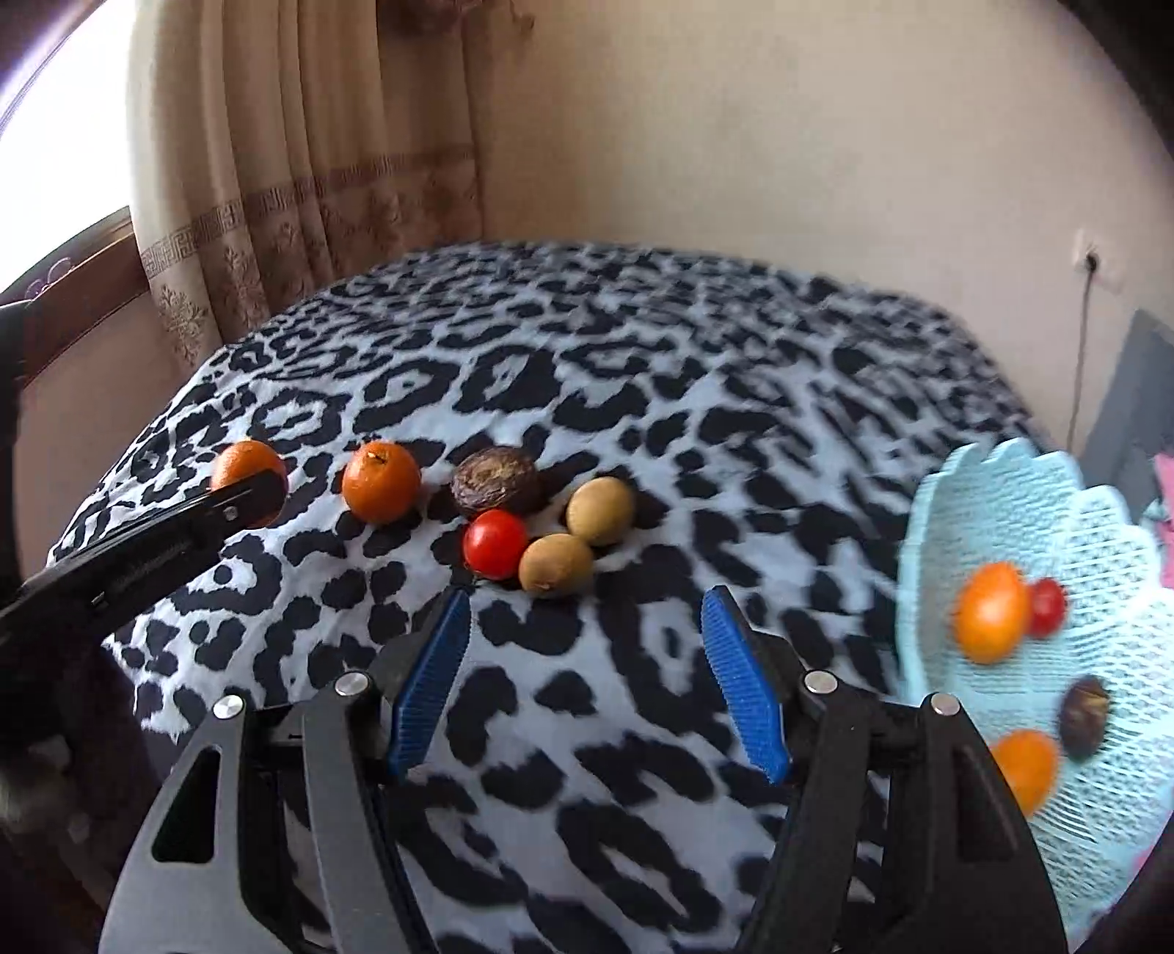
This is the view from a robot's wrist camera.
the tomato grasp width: 2.5 centimeters
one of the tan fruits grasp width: 2.8 centimeters
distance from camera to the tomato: 17.0 centimeters
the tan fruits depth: 16.2 centimeters
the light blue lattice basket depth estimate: 13.8 centimeters
